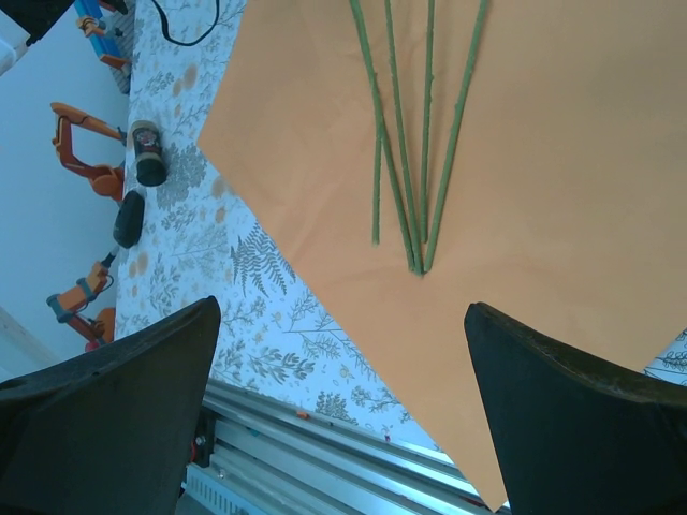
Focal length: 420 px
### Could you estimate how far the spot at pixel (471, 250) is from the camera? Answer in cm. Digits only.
31.6

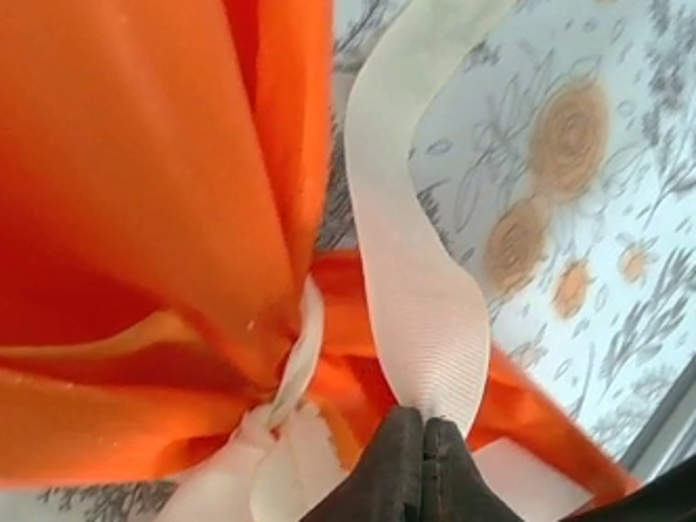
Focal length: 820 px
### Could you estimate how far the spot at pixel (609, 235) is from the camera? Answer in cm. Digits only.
30.0

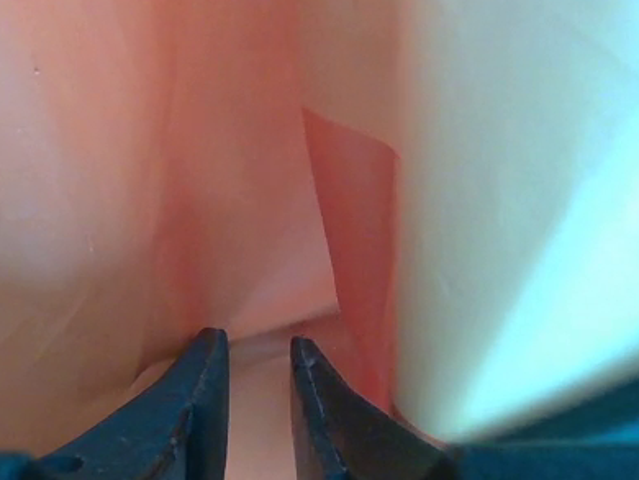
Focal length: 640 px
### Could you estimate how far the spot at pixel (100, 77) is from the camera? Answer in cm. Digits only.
12.6

